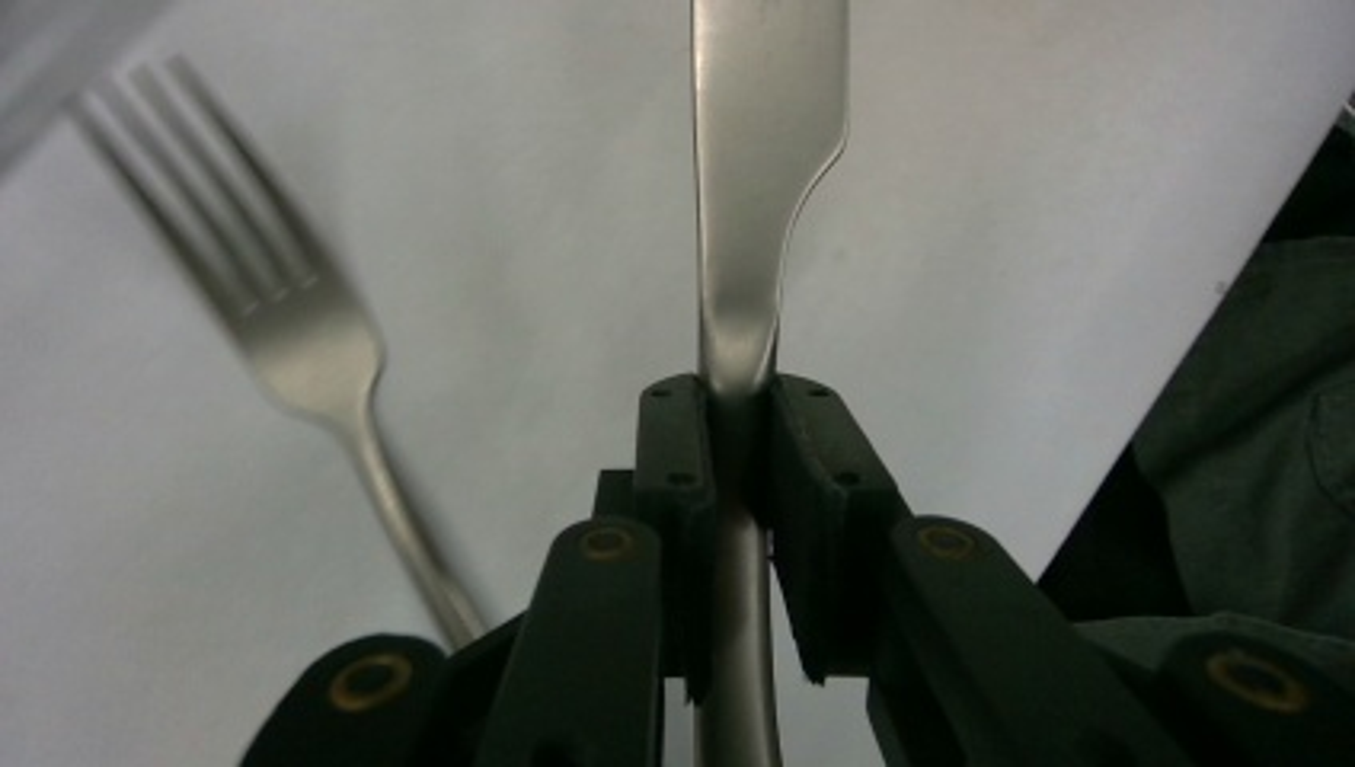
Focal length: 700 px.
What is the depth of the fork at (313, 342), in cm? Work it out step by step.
Physical size ≈ 2.4 cm
Edges: (259, 381), (363, 308)
Apparent size = √((363 − 259)² + (381 − 308)²) = 127 px
Depth = focal length × physical size ÷ apparent size = 700 × 2.4 ÷ 127 = 13.2 cm
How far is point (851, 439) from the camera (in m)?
0.083
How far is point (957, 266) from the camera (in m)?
0.165
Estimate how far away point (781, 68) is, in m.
0.084
